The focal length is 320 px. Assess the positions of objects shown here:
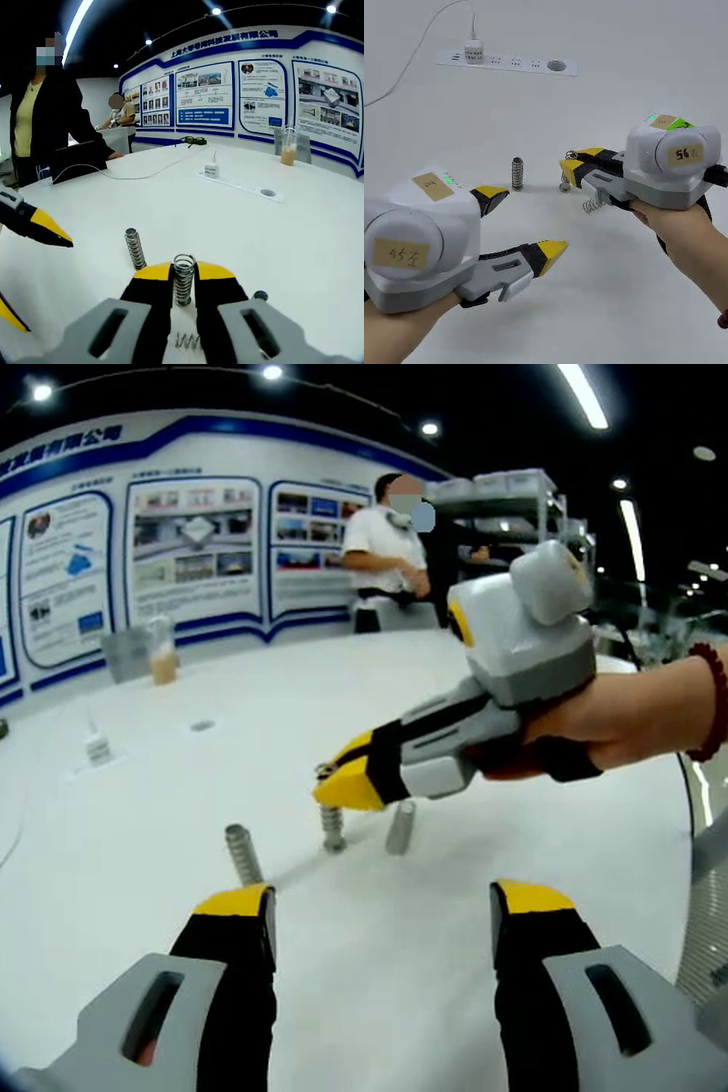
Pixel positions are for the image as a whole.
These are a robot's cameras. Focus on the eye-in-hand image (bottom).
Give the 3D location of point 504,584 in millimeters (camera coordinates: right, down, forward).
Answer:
(66, -69, 132)

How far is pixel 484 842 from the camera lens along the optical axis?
0.231 meters

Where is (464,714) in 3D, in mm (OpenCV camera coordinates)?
(63, -9, 194)

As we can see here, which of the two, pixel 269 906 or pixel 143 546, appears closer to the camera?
pixel 269 906

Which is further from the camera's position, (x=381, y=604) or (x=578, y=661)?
(x=381, y=604)

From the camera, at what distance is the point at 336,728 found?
17.30 inches

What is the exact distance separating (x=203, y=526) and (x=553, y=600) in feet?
7.421

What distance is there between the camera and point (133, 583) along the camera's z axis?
1.461 m

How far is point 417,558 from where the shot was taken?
4.981 ft

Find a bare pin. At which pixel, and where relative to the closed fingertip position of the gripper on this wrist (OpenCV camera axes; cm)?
(400,827), offset (2.0, 1.6, 12.8)

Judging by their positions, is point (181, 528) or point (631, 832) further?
point (181, 528)

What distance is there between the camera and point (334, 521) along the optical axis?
2.208 meters

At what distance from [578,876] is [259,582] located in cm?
236.3

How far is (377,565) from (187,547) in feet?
4.224

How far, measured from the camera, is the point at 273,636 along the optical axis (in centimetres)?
227.6

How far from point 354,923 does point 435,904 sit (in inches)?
2.12

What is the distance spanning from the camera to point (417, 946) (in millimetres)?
154

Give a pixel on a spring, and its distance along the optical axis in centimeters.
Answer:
[243, 852], 17.1 centimeters

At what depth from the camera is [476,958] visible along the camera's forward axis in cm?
14.1
